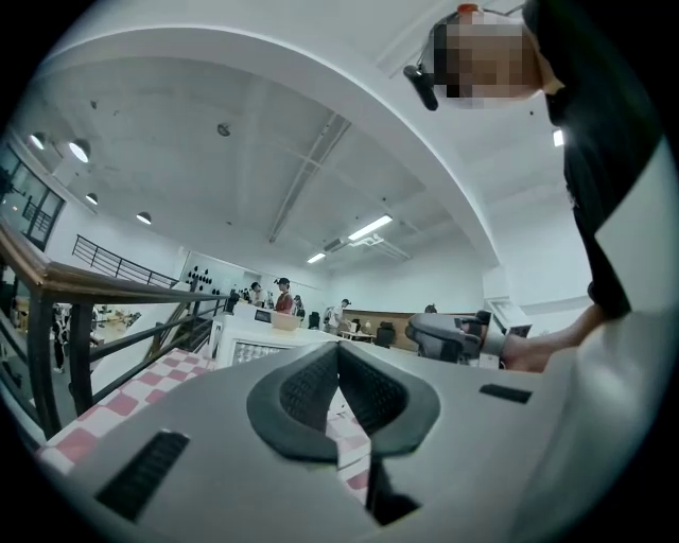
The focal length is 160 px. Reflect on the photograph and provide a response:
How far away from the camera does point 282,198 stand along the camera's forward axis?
3.679 metres

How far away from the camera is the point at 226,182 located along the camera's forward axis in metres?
3.277

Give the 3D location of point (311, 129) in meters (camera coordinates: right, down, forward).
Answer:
(-0.382, -2.079, 1.975)

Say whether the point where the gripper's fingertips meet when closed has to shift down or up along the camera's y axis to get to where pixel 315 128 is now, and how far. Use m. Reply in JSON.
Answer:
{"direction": "up", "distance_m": 2.127}

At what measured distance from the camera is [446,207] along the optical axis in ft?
4.157

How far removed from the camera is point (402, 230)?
3.613 meters

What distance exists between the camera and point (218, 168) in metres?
2.801

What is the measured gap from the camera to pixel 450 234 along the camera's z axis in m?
3.082

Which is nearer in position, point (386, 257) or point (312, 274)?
point (386, 257)

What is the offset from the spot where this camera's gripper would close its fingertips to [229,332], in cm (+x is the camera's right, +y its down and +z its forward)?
(-24.6, 9.3, 19.3)

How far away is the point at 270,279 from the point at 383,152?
17.229ft

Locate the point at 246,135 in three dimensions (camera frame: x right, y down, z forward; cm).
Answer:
(-155.5, -228.1, 208.2)

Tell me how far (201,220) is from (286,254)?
3452mm

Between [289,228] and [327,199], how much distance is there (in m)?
2.008

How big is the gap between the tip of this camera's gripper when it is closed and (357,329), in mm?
4825

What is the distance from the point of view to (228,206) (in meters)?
4.199

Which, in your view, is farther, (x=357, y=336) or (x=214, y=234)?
(x=214, y=234)

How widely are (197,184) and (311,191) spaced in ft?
10.741

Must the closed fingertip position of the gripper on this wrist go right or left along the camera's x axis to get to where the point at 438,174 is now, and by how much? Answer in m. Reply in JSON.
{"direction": "right", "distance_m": 0.756}

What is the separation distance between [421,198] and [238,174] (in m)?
3.921

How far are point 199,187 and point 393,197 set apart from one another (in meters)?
5.015

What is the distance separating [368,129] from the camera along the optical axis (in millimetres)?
798

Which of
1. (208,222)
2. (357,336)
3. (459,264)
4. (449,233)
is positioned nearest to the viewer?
(459,264)

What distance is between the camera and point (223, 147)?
2.302m

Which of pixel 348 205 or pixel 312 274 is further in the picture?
pixel 312 274

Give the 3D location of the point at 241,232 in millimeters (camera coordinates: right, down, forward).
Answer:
(-3500, -1251, 5321)

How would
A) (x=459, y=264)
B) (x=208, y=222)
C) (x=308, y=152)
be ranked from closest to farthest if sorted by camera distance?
(x=308, y=152)
(x=459, y=264)
(x=208, y=222)
